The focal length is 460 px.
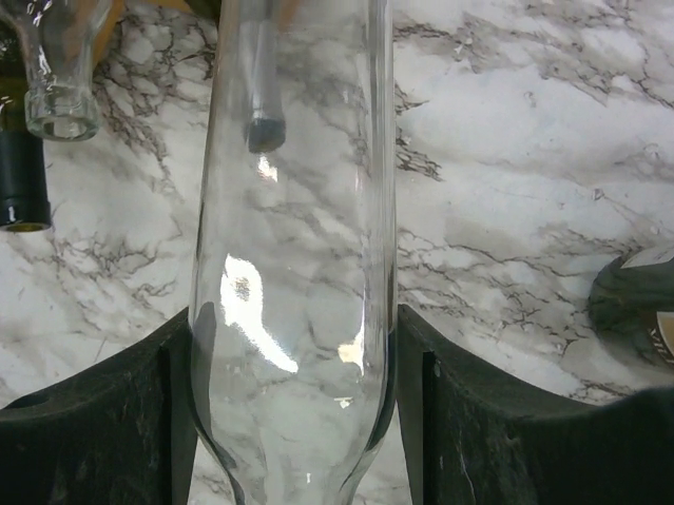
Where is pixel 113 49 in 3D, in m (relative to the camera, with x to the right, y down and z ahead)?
(-0.181, -0.164, 0.361)

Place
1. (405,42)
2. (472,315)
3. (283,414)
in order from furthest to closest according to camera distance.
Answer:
(405,42) → (472,315) → (283,414)

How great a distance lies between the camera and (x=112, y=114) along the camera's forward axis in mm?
355

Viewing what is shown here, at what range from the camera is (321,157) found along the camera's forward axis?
127 millimetres

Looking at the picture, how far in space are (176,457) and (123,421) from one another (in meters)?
0.03

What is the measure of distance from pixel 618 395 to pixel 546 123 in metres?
0.18

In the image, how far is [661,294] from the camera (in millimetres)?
221

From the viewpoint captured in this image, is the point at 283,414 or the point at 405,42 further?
the point at 405,42

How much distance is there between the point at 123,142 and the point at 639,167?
371 mm

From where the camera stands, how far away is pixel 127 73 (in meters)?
0.36

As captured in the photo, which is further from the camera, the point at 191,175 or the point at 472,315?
the point at 191,175

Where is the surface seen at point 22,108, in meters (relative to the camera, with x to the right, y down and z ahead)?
(-0.191, -0.088, 0.269)

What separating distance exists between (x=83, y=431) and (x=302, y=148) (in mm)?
89

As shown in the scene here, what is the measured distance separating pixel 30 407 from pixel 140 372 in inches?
0.83

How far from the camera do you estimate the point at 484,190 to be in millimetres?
319

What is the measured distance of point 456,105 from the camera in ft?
1.07

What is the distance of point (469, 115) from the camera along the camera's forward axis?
1.067 ft

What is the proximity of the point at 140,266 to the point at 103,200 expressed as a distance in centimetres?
6.1

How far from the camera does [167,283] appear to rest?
0.34 m

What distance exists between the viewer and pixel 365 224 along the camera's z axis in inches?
4.95

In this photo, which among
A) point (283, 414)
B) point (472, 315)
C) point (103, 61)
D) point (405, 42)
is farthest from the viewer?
point (103, 61)

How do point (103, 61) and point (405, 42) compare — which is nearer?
point (405, 42)

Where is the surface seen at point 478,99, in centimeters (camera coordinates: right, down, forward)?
(9.9, -10.8, 32.6)
